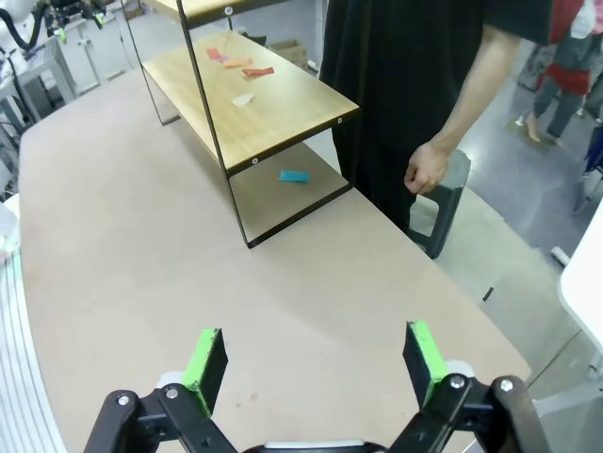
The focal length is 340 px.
From the look of it, the shelf at column 282, row 105 is 17 in from the camera.
From where the picture was taken, the point at column 550, row 234 is about 58 in away.
The depth of the point at column 288, row 264 is 19 in.
The depth of the point at column 22, row 129 is 67 in.
The depth of the point at column 41, row 93 is 74 in.
